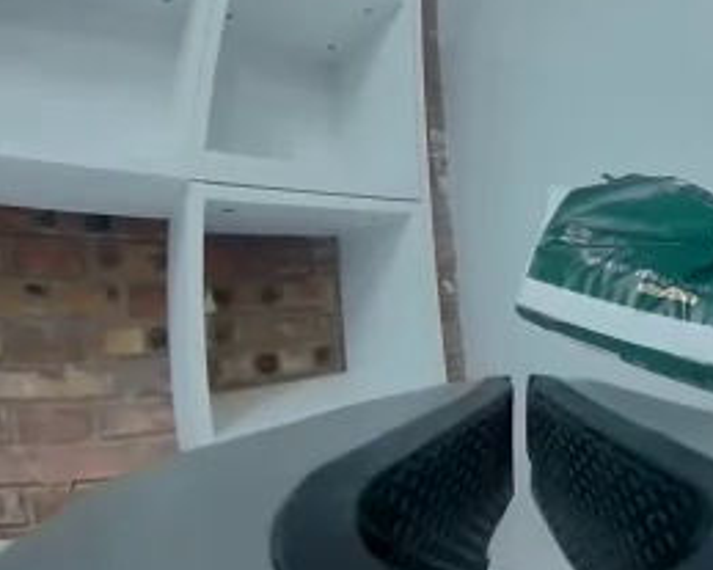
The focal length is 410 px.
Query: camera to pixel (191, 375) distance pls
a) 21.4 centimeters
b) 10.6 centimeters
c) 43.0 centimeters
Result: c) 43.0 centimeters
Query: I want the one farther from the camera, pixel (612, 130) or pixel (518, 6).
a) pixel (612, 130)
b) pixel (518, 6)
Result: b) pixel (518, 6)
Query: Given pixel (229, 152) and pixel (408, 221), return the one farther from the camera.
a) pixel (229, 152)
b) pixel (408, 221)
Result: a) pixel (229, 152)
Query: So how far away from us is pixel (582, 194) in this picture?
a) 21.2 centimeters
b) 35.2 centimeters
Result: a) 21.2 centimeters
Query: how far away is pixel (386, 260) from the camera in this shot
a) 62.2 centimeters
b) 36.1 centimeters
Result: a) 62.2 centimeters
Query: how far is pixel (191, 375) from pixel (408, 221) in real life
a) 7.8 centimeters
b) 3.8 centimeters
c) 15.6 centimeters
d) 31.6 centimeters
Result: d) 31.6 centimeters
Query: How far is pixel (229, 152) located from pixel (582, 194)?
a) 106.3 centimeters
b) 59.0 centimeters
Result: b) 59.0 centimeters
